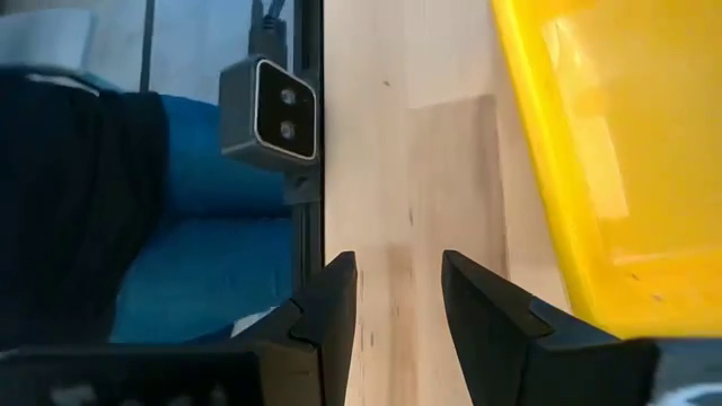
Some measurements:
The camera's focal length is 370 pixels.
<question>Is the yellow basket at pixel [615, 60] sitting left or right of the fingertips?</question>
<answer>Right</answer>
<question>tcp to the yellow basket at pixel [615, 60] along the approach axis, how far
(Unit: mm)</question>
<answer>62 millimeters</answer>
<question>In the wrist cam, what up/down offset separates the end effector's pointing axis from the yellow basket at pixel [615, 60] in mm?</question>
<answer>Up 59 millimeters</answer>
